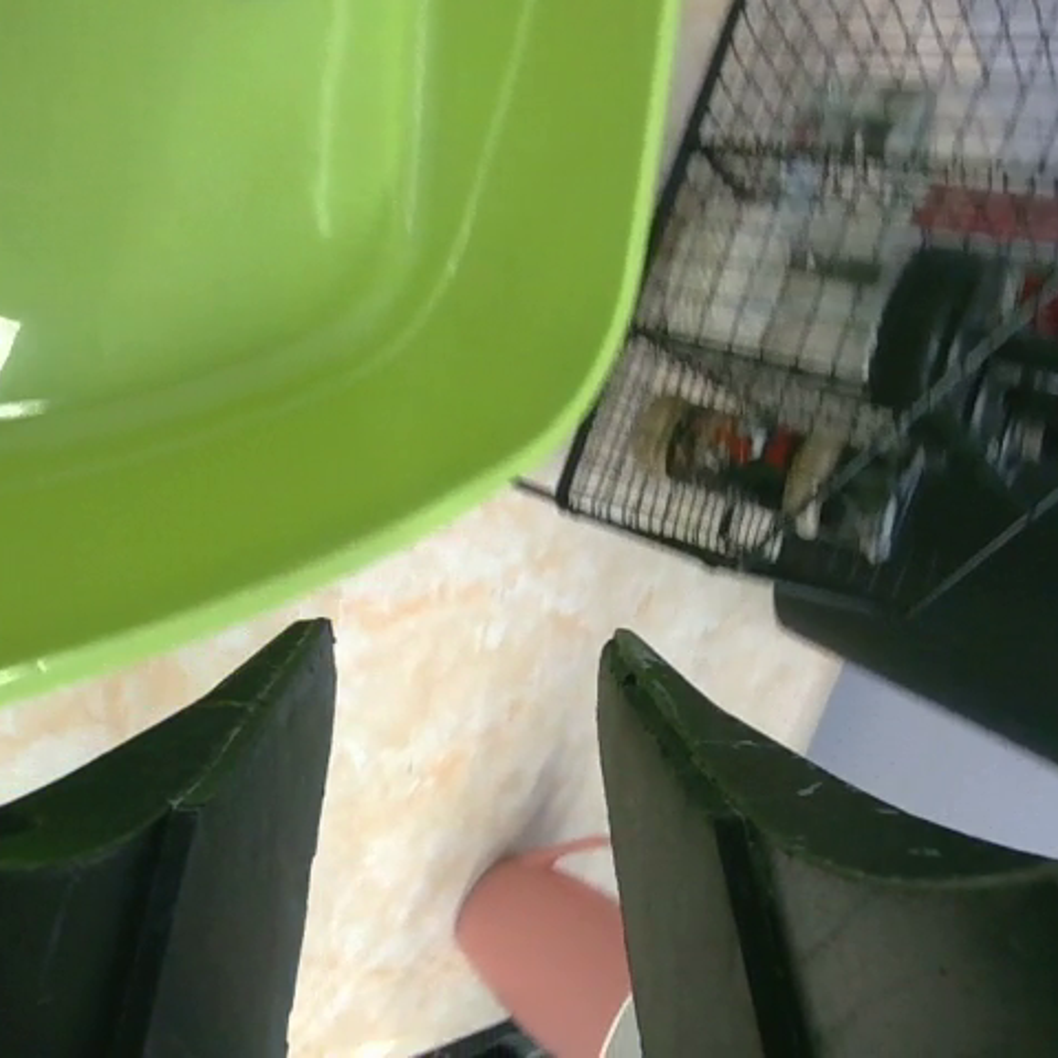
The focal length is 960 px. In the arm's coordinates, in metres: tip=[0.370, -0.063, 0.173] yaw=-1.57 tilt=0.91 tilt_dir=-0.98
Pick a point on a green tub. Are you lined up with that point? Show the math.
Green tub: at (56, 309)
Spot straight below the gripper: (19, 437)
Error right in the image ~ 0.016 m
Error up in the image ~ 0.030 m
Image right, in the arm's axes = (cos(yaw), sin(yaw)) = (cos(-1.57), sin(-1.57)) = (0.001, -1.000)
Image up, in the arm's axes = (-sin(yaw), cos(yaw)) = (1.000, 0.001)
Move = error right * image right + error up * image up = 0.016 * (0.001, -1.000) + 0.030 * (1.000, 0.001) = (0.030, -0.016) m
New position = tip + move = (0.370, -0.063) + (0.030, -0.016) = (0.400, -0.079) m
Distance to move = sqrt(0.030**2 + (-0.016)**2) = 0.034 m
Lined up (within 0.02 m)? 0.034 >= 0.02, so no
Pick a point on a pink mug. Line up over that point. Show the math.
Pink mug: at (536, 924)
Spot straight below the gripper: (19, 437)
Error right in the image ~ 0.196 m
Error up in the image ~ -0.297 m
Image right, in the arm's axes = (cos(yaw), sin(yaw)) = (cos(-1.57), sin(-1.57)) = (0.001, -1.000)
Image up, in the arm's axes = (-sin(yaw), cos(yaw)) = (1.000, 0.001)
Move = error right * image right + error up * image up = 0.196 * (0.001, -1.000) + (-0.297) * (1.000, 0.001) = (-0.297, -0.196) m
New position = tip + move = (0.370, -0.063) + (-0.297, -0.196) = (0.073, -0.259) m
Distance to move = sqrt((-0.297)**2 + (-0.196)**2) = 0.356 m
Lined up before moving (within 0.02 m)? 0.356 >= 0.02, so no
